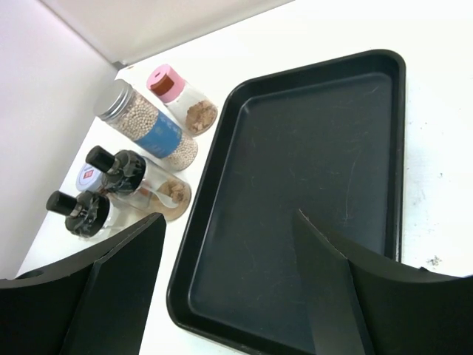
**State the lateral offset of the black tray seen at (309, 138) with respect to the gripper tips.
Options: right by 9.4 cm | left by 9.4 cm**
right by 9.4 cm

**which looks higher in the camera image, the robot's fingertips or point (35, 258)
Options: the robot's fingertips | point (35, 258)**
the robot's fingertips

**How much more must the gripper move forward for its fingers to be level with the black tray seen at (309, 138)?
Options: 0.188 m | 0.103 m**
0.188 m

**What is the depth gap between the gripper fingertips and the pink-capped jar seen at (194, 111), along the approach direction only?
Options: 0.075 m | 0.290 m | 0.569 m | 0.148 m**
0.290 m

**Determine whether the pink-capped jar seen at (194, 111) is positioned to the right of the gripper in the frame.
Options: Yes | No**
No

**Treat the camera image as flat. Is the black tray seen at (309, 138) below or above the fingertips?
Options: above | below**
above

